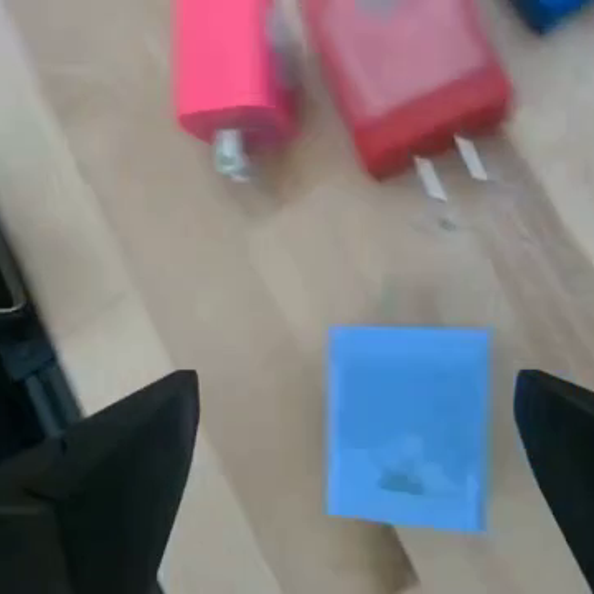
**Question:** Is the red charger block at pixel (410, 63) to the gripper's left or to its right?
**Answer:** Right.

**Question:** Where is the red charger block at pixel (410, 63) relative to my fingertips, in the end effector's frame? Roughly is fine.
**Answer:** 2cm right, 6cm up and 6cm forward.

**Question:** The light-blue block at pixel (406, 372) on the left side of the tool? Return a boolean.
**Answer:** False

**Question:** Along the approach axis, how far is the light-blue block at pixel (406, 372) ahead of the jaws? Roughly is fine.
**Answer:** Approximately 3cm.

